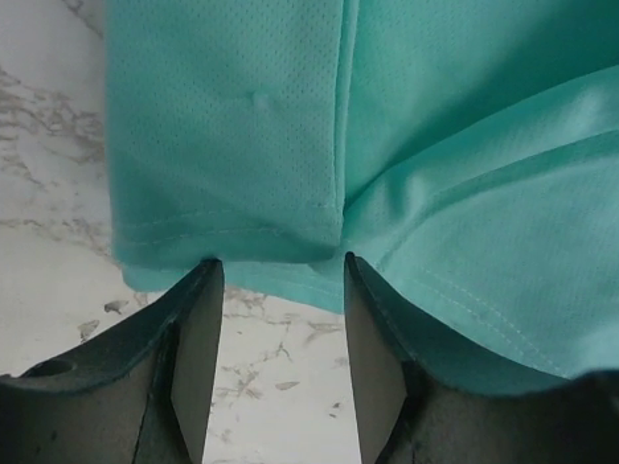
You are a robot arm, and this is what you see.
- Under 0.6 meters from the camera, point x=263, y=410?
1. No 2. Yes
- 2.
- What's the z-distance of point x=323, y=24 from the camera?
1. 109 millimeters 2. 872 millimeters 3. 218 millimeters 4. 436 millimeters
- 1.
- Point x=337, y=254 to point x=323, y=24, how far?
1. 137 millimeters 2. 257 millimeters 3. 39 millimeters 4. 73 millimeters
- 4.
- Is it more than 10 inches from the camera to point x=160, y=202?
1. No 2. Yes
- 1.
